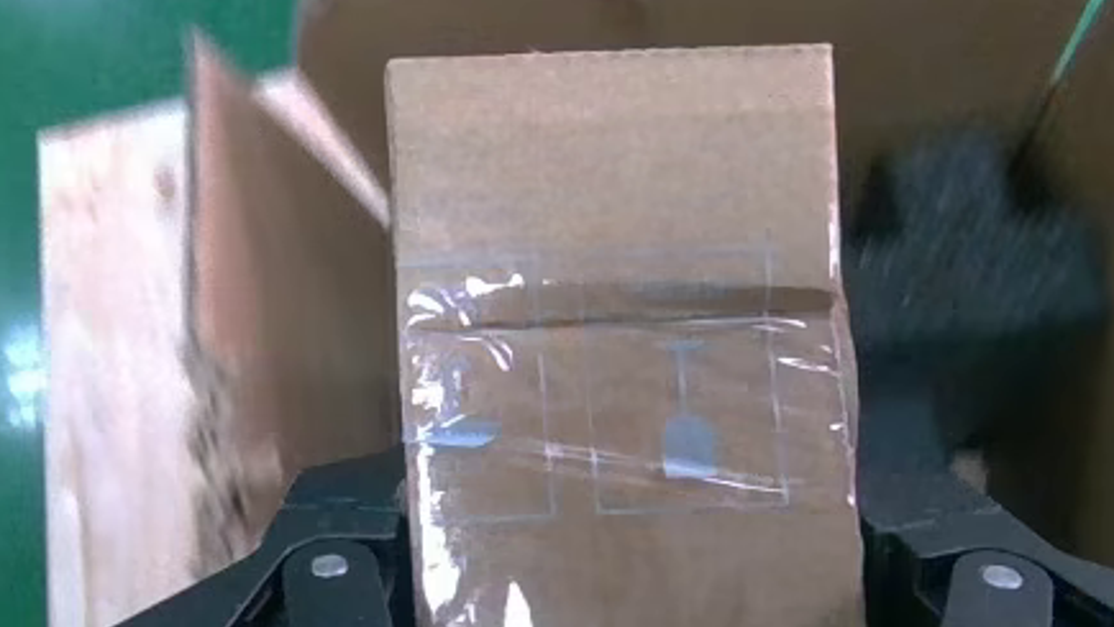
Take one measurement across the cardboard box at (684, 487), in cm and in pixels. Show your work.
Actual size ≈ 5.3 cm
Endpoints: (414, 506), (851, 476)
Size in pixels = √((851 − 414)² + (506 − 476)²) = 438 px
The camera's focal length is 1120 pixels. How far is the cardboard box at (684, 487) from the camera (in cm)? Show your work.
Distance = focal length × actual size / size in pixels = 1120 × 5.3 / 438 = 13.6 cm
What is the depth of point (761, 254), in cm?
13.7
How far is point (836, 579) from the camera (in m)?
0.136
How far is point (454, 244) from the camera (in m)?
0.138
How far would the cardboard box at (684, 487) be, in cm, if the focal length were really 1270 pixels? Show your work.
Distance = focal length × actual size / size in pixels = 1270 × 5.3 / 438 = 15.4 cm
